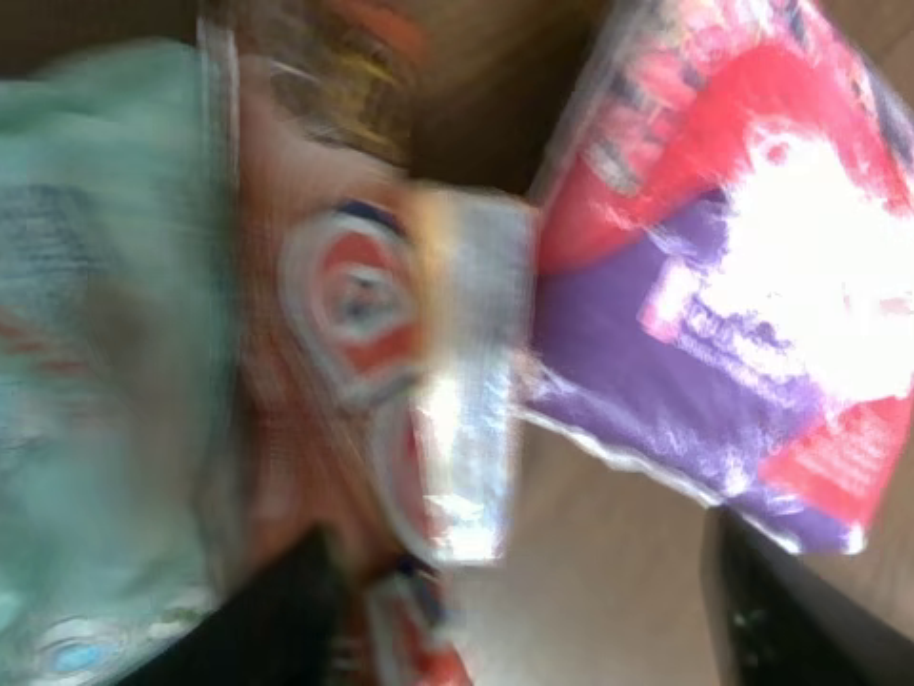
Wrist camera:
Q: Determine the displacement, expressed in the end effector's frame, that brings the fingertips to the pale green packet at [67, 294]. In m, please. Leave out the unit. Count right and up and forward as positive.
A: [-0.072, 0.037, 0.021]
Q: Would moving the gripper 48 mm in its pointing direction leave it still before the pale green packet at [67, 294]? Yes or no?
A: No
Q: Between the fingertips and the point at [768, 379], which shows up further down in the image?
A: The fingertips
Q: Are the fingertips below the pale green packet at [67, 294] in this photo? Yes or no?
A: Yes
